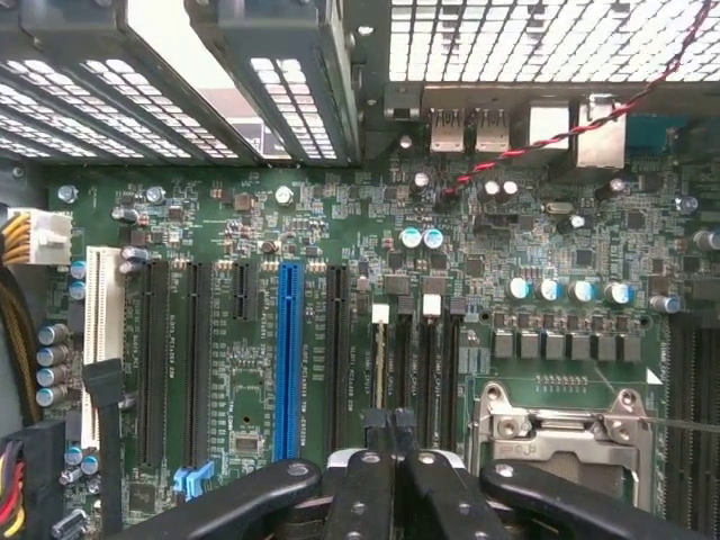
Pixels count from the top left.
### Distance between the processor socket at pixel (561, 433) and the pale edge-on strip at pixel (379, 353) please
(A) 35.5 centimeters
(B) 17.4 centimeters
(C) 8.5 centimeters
C

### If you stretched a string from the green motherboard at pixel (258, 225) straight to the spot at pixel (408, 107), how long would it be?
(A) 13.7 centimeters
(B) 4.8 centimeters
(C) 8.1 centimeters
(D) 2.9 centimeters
C

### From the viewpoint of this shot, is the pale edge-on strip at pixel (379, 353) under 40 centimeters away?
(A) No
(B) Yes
B

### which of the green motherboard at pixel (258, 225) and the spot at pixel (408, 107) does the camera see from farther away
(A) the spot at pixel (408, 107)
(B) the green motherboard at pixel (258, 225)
B

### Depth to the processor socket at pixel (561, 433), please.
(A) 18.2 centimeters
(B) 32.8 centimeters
A

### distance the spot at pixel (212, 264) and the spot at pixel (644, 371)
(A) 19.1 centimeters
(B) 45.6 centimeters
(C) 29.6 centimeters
A

